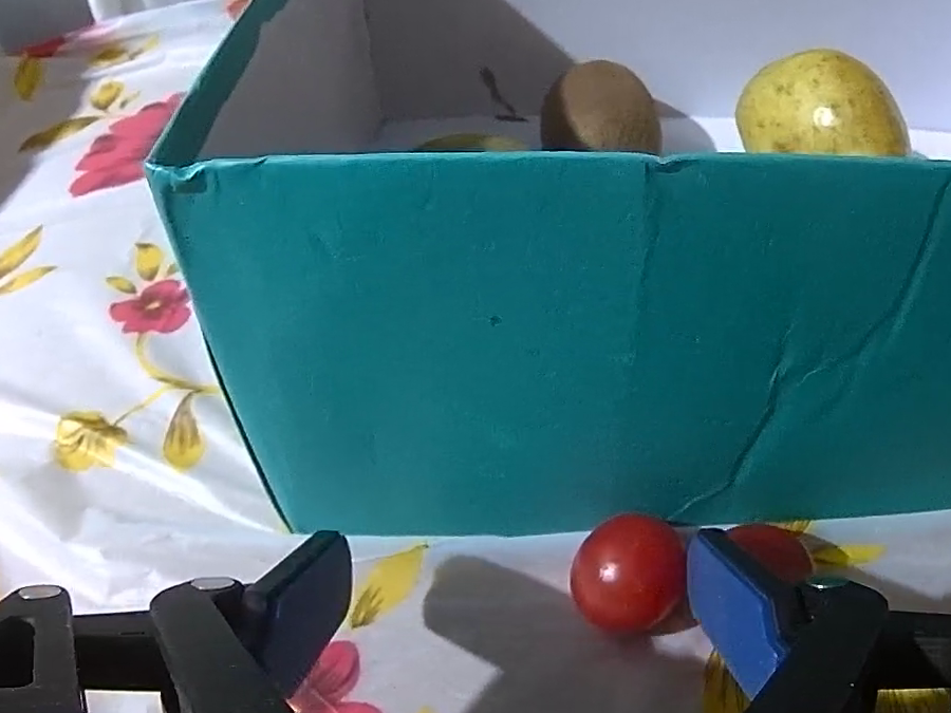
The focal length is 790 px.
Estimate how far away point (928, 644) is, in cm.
8.1
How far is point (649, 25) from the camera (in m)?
0.295
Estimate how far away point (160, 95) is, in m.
0.364
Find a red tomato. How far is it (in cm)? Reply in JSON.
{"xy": [630, 563], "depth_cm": 15.9}
